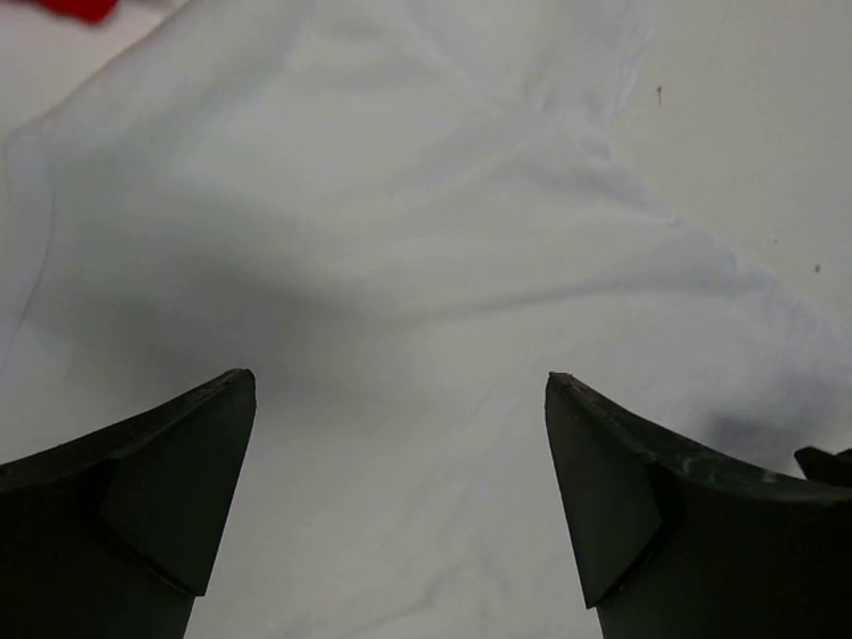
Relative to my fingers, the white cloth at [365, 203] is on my left.
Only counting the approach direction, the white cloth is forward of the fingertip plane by 13.4 centimeters.
